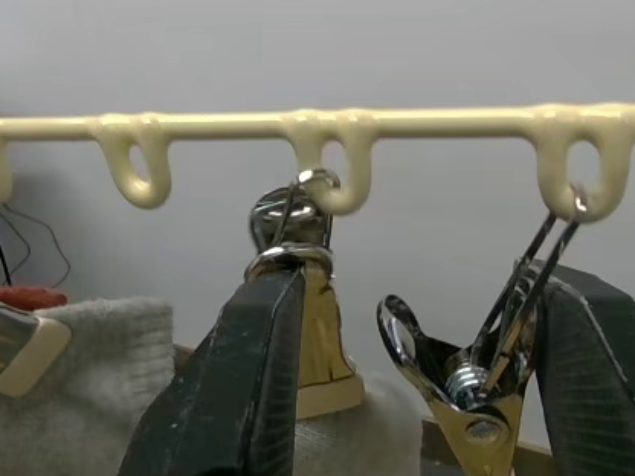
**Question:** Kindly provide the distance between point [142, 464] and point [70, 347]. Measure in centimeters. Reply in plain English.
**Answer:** The distance from point [142, 464] to point [70, 347] is 6.9 cm.

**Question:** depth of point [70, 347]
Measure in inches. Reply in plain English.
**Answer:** Point [70, 347] is at a depth of 4.9 in.

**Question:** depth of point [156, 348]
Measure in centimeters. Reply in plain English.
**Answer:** Looking through the camera, point [156, 348] is about 13.3 cm away.

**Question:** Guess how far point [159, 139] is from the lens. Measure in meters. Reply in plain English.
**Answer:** Looking through the camera, point [159, 139] is about 0.126 m away.

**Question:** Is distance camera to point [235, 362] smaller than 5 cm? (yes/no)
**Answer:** no

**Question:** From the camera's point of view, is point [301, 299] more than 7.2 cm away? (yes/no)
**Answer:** yes

